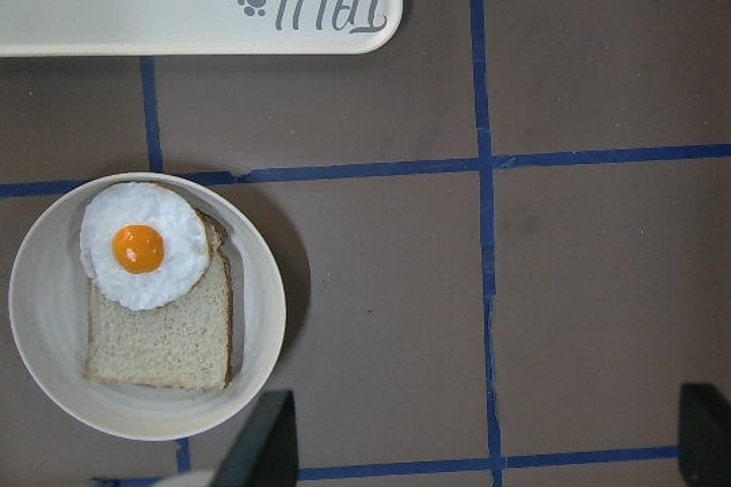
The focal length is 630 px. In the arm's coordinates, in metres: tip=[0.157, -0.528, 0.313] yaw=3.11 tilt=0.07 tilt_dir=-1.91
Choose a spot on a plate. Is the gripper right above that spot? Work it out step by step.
Plate: at (49, 281)
Going straight down, the gripper lands at: (445, 230)
Gap right in the picture ~ -0.297 m
Gap up in the picture ~ -0.030 m
Picture right, in the arm's axes = (cos(yaw), sin(yaw)) = (cos(3.11), sin(3.11)) = (-1.000, 0.032)
Picture up, in the arm's axes = (-sin(yaw), cos(yaw)) = (-0.032, -1.000)
Move = gap right * picture right + gap up * picture up = -0.297 * (-1.000, 0.032) + (-0.030) * (-0.032, -1.000) = (0.298, 0.020) m
New position = tip + move = (0.157, -0.528) + (0.298, 0.020) = (0.455, -0.508) m
Distance to move = sqrt(0.298**2 + 0.020**2) = 0.299 m
Lined up (within 0.02 m)? 0.299 >= 0.02, so no
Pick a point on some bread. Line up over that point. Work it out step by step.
Bread: at (176, 343)
Going straight down, the gripper lands at: (445, 230)
Gap right in the picture ~ -0.202 m
Gap up in the picture ~ -0.078 m
Picture right, in the arm's axes = (cos(yaw), sin(yaw)) = (cos(3.11), sin(3.11)) = (-1.000, 0.032)
Picture up, in the arm's axes = (-sin(yaw), cos(yaw)) = (-0.032, -1.000)
Move = gap right * picture right + gap up * picture up = -0.202 * (-1.000, 0.032) + (-0.078) * (-0.032, -1.000) = (0.204, 0.072) m
New position = tip + move = (0.157, -0.528) + (0.204, 0.072) = (0.361, -0.456) m
Distance to move = sqrt(0.204**2 + 0.072**2) = 0.216 m
Already lined up (within 0.02 m)? 0.216 >= 0.02, so no
